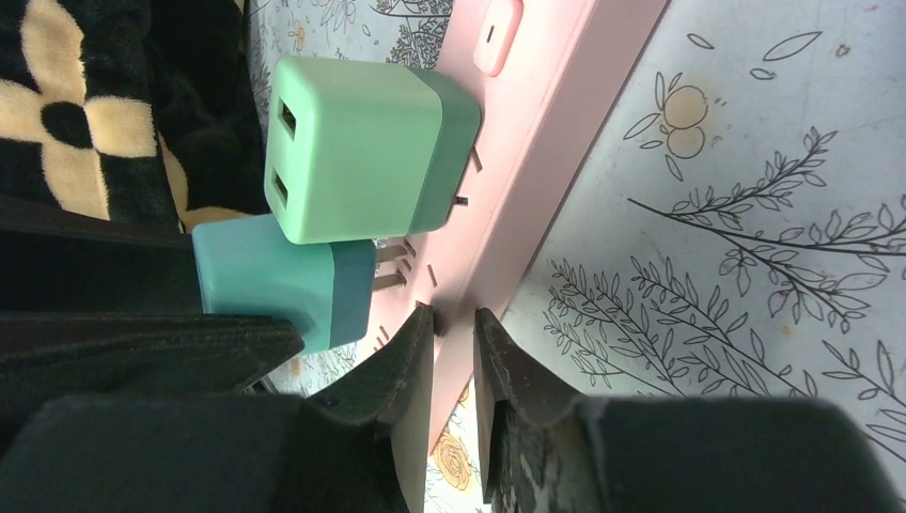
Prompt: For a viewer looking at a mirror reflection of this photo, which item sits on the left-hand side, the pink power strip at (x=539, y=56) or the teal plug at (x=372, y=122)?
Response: The pink power strip

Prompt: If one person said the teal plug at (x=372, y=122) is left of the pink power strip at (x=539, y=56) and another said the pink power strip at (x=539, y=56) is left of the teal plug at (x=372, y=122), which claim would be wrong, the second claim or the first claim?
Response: The second claim

